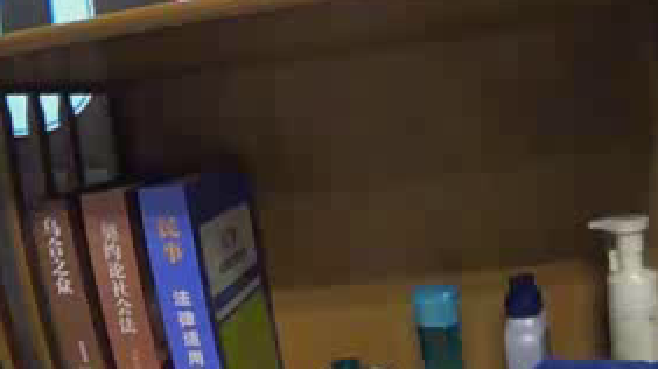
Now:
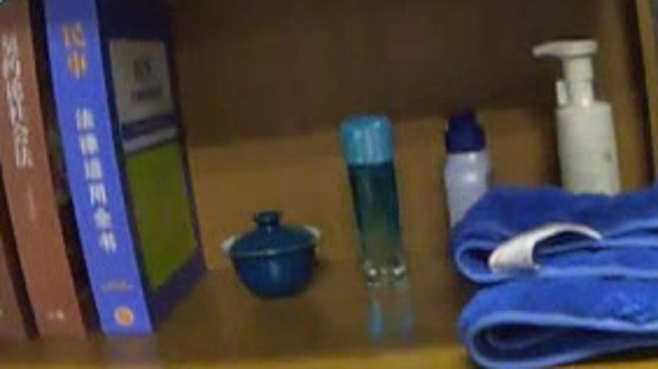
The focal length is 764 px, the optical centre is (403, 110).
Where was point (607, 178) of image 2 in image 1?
[651, 342]
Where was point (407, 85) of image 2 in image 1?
[473, 234]
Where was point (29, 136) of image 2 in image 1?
[131, 308]
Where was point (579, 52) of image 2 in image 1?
[631, 228]
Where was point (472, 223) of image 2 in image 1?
out of view
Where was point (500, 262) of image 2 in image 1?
out of view
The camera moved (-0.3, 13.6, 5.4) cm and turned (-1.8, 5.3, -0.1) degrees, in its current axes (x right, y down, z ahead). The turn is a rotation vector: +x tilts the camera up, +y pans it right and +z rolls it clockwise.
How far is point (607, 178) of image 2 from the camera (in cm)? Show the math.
In image 1: (651, 342)
Lens distortion: too large to triangulate
Estimated depth ≈ 54.9 cm
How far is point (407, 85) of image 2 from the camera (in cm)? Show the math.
In image 1: (473, 234)
Lens distortion: too large to triangulate
Estimated depth ≈ 64.8 cm
